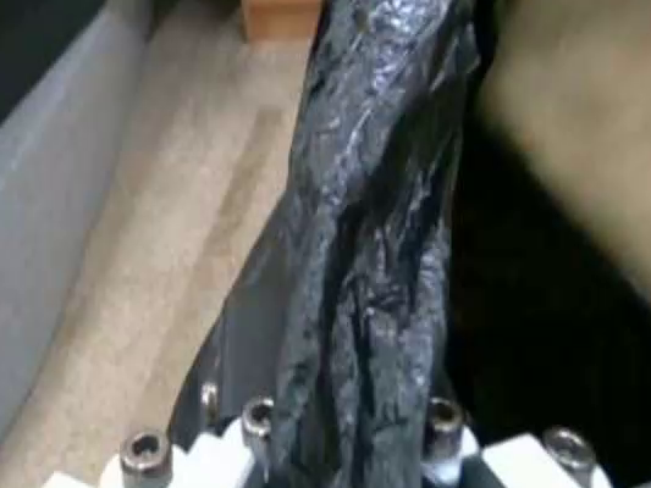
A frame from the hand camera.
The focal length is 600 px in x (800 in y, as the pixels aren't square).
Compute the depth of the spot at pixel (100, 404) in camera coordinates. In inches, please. 23.9 in.
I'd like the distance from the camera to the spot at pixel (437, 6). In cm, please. 11.3 cm.
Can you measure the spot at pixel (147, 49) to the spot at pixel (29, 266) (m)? 0.655 m.
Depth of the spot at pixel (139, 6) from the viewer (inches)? 43.0 in.
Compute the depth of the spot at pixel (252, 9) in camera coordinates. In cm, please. 114.3 cm.
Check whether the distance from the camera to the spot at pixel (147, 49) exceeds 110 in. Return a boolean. False
